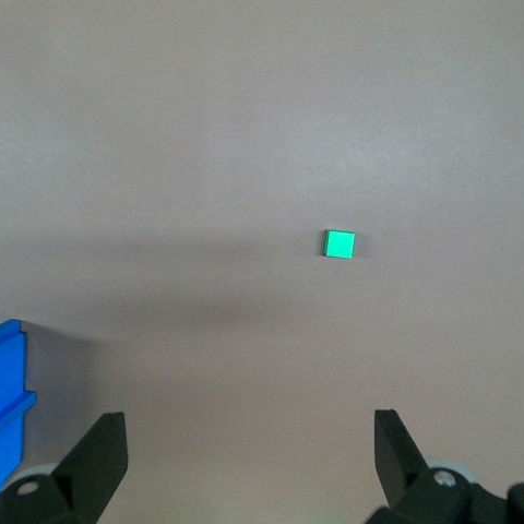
Looking at the gripper, is the green cube near column 337, row 240 off to its left or its right? Answer in JSON.
Answer:
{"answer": "right"}
How far does the hand have to reach forward to get level with the green cube near column 337, row 240? Give it in m. Answer in JSON.
Answer:
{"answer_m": 0.429}
I want to point straight at the green cube near column 337, row 240. In my camera view, up or down? Answer in JSON.
Answer:
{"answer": "up"}
